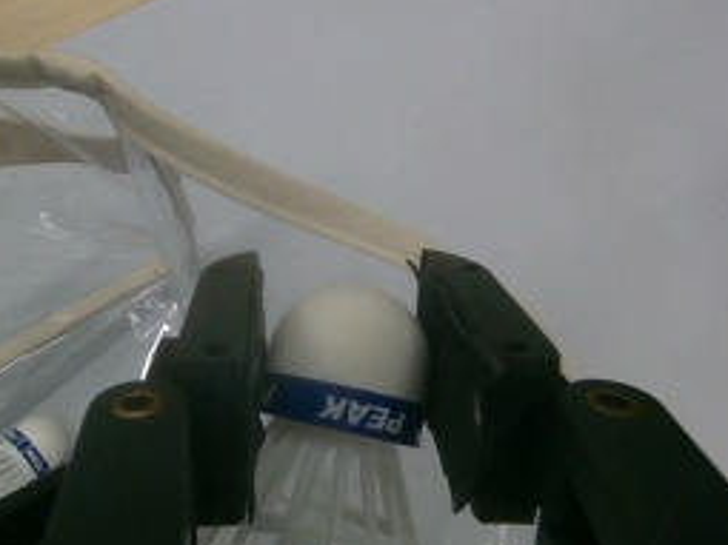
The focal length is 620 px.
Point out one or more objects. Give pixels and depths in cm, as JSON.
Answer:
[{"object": "white shuttlecock", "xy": [346, 332], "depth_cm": 9.2}]

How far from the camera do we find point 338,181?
36.6cm

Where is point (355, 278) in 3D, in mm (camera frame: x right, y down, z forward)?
(-6, 3, 354)

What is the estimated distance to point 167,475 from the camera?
5.9cm

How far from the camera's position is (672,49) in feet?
1.540

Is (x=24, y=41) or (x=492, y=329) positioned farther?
(x=24, y=41)

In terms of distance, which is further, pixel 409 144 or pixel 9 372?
pixel 409 144

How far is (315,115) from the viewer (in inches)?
14.66

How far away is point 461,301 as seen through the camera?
9.2cm

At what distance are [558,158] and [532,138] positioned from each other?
21mm

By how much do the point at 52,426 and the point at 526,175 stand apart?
1.019 ft

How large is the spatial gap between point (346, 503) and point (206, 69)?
0.323m

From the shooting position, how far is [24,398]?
0.285 m

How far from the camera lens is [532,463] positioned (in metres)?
0.082

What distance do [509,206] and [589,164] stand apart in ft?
0.226

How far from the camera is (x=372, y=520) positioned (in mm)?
89

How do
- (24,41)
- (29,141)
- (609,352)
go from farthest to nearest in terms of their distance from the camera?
(609,352) > (24,41) > (29,141)

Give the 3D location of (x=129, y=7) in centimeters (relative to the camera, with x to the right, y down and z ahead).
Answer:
(-14.0, -16.0, 35.4)
